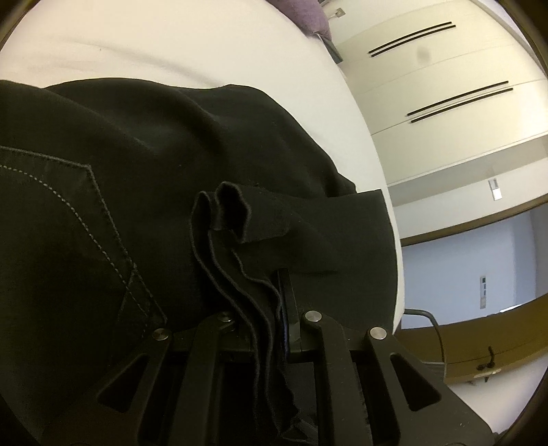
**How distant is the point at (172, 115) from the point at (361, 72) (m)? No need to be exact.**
Taking depth into account, the point at (361, 72) and the point at (172, 115) are 2.2 m apart.

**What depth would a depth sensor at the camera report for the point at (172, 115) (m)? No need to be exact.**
The point at (172, 115) sits 0.1 m from the camera.

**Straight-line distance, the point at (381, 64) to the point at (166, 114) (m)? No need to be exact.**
The segment joining the point at (381, 64) and the point at (166, 114) has a length of 2.3 m.

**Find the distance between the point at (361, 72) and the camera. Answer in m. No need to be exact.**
As far as I can tell, the point at (361, 72) is 1.6 m from the camera.

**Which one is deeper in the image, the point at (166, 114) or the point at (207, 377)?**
In this photo, of the point at (207, 377) and the point at (166, 114), the more distant one is the point at (166, 114).

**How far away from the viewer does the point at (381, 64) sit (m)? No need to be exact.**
The z-distance from the camera to the point at (381, 64) is 1.4 m.

